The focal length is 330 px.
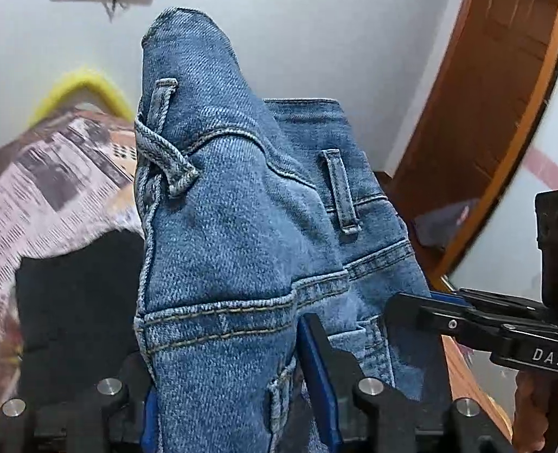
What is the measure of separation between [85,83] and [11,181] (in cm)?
87.8

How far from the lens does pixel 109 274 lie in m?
0.385

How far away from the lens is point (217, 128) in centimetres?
11.0

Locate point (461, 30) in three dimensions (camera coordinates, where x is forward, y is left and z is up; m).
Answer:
(1.774, -1.312, 1.363)

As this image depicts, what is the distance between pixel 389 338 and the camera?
0.184 metres

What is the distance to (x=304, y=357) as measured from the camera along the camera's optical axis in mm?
100

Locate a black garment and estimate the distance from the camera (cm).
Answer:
[77,313], 33.5 cm

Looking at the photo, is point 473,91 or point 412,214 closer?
point 473,91

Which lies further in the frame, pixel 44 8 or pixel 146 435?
pixel 44 8

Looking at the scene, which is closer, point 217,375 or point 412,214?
point 217,375

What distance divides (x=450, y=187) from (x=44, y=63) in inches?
95.23

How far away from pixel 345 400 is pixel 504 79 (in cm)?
235.1

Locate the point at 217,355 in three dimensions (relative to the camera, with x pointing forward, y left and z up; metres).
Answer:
(0.084, 0.016, -0.035)

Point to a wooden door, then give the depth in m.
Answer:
[494,80], 1.691 m

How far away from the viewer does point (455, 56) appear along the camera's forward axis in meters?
1.873

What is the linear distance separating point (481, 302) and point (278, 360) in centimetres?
18.2

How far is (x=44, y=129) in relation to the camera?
544mm

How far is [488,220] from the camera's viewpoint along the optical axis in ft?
4.383

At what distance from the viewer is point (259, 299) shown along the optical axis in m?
0.093
